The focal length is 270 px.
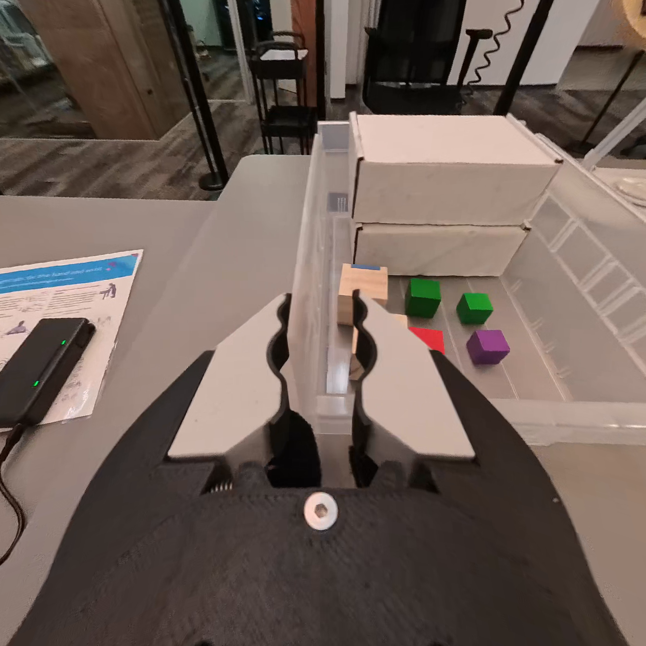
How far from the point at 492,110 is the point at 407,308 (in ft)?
13.485

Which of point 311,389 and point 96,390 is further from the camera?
point 96,390

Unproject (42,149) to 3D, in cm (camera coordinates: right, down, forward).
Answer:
(-250.5, -155.4, 242.4)

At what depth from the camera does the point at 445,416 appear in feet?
0.233

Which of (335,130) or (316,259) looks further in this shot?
(335,130)

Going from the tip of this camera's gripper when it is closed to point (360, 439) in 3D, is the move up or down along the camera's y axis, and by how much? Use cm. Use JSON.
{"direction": "down", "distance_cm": 4.7}

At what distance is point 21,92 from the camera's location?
10.346 ft

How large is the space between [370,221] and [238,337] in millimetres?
188

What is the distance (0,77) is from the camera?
322.5cm

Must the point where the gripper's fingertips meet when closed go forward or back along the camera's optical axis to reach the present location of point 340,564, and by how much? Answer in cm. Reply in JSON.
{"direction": "back", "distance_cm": 10.9}

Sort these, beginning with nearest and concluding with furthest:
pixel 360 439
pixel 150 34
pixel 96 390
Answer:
pixel 360 439 < pixel 96 390 < pixel 150 34

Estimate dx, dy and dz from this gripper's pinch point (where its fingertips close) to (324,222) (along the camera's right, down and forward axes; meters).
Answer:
(0.002, -0.092, 0.138)

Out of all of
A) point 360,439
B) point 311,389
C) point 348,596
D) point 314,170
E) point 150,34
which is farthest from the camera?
point 150,34

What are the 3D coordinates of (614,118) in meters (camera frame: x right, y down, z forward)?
(3.066, -2.152, 2.854)

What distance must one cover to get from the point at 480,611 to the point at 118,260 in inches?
21.50

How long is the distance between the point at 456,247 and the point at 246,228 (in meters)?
0.246

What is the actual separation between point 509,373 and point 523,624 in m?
0.212

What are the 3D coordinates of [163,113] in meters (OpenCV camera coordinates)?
(-1.536, -2.011, 2.603)

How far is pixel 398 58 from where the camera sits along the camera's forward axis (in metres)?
1.609

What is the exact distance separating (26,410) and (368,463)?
13.02 inches

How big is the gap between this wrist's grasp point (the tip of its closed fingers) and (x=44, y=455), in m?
0.317

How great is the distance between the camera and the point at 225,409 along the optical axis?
72 millimetres

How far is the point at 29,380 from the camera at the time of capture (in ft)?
0.930

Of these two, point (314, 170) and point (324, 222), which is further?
point (324, 222)

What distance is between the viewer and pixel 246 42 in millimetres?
3119

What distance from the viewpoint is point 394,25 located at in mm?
1525

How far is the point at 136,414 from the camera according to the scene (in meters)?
0.199
